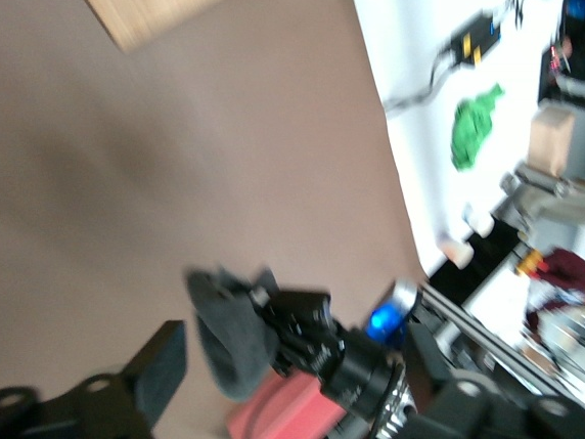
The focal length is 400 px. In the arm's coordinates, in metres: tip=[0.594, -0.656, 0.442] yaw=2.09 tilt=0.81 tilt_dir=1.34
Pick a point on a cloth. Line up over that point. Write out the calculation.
Cloth: at (230, 342)
Going straight down, the gripper lands at: (77, 85)
Error right in the image ≈ 0.008 m
Error up in the image ≈ -0.130 m
Image right, in the arm's axes = (cos(yaw), sin(yaw)) = (cos(2.09), sin(2.09)) = (-0.496, 0.868)
Image up, in the arm's axes = (-sin(yaw), cos(yaw)) = (-0.868, -0.496)
Move = error right * image right + error up * image up = 0.008 * (-0.496, 0.868) + (-0.130) * (-0.868, -0.496) = (0.109, 0.071) m
New position = tip + move = (0.594, -0.656) + (0.109, 0.071) = (0.703, -0.585) m
Length of the move = sqrt(0.109^2 + 0.071^2) = 0.130 m
Lined up before moving (within 0.02 m)? 0.130 >= 0.02, so no
